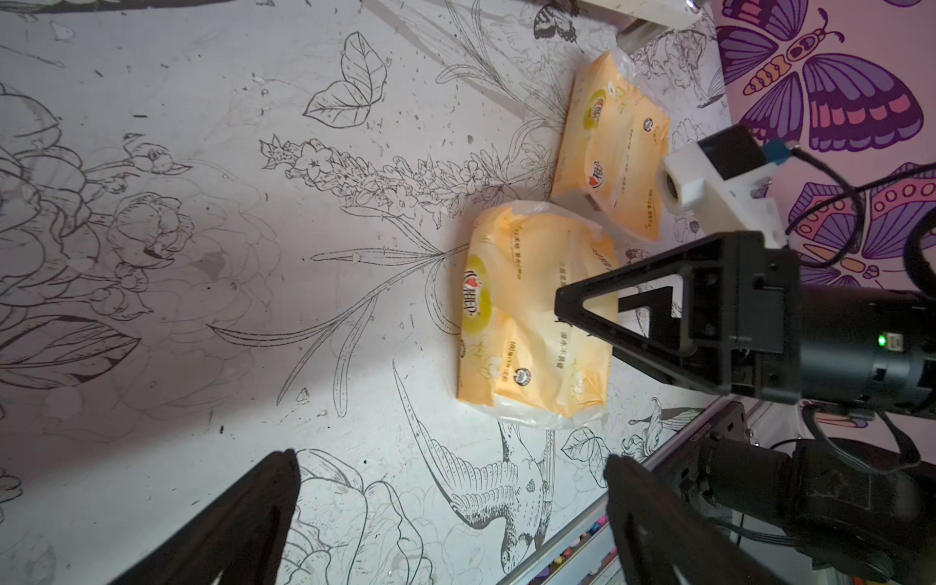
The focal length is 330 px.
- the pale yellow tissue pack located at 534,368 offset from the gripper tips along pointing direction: 9.7 centimeters
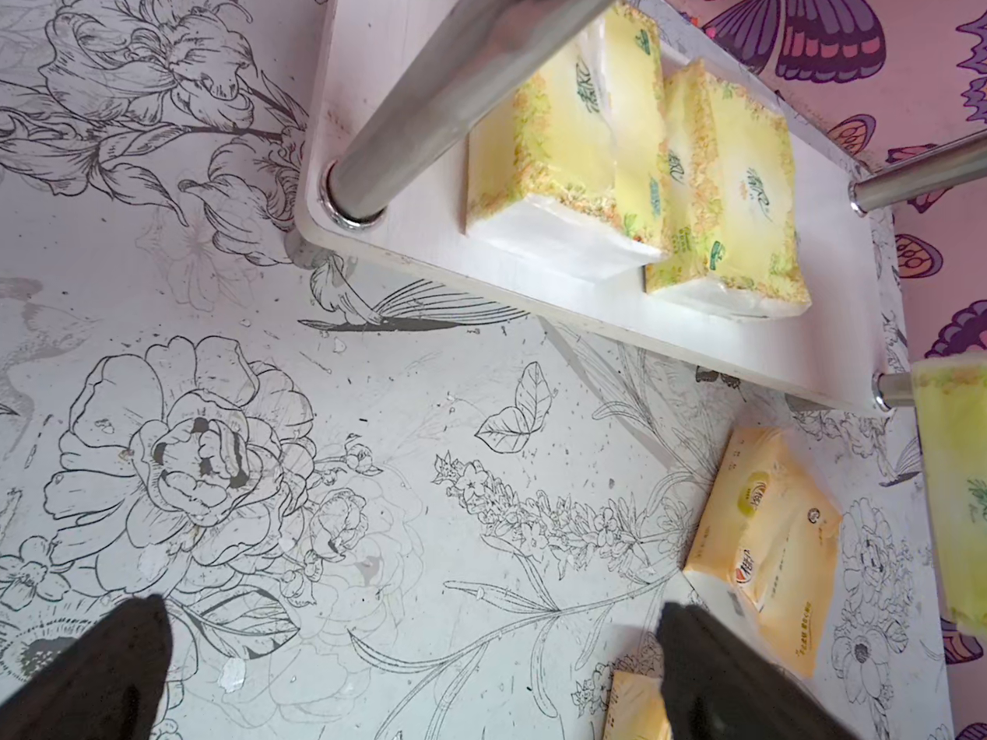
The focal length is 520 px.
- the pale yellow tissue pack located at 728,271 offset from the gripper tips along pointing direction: 19.8 centimeters
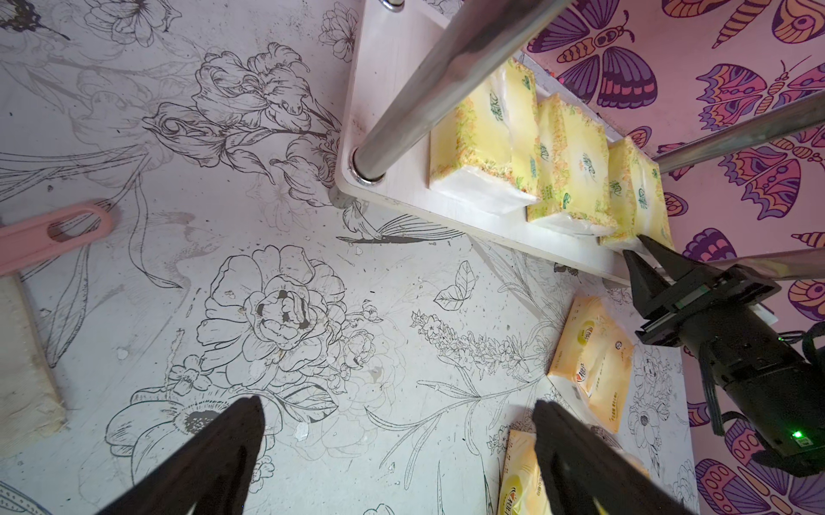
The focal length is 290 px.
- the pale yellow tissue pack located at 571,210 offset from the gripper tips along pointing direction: 20.7 centimeters
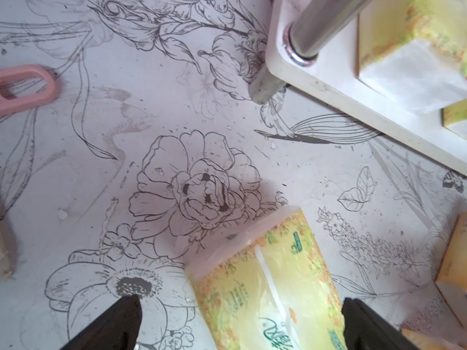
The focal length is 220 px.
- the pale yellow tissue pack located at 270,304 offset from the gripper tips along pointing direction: 3.4 centimeters
